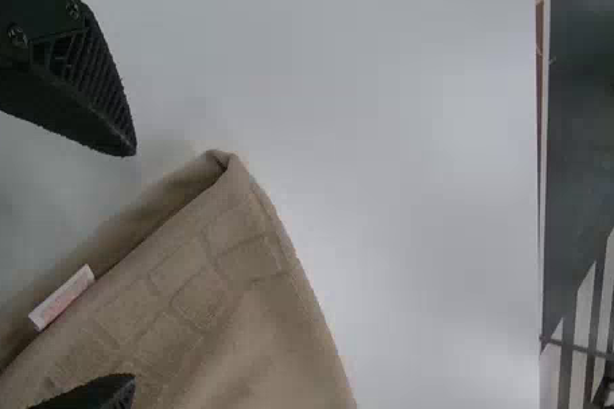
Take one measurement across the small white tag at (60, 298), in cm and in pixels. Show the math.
Actual size: about 3.0 cm
Edges: (33, 323), (92, 272)
Apparent size = sqrt((92 - 33)^2 + (323 - 272)^2) = 78 px
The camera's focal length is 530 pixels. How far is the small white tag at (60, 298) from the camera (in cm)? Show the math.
Depth = focal length * actual size / apparent size = 530 * 3.0 / 78 = 20.4 cm
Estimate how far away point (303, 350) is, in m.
0.327
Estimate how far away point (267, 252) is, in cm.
29.0
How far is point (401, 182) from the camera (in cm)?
40.1
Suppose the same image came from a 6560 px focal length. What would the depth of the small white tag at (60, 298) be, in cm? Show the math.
Depth = focal length * actual size / apparent size = 6560 * 3.0 / 78 = 252.3 cm
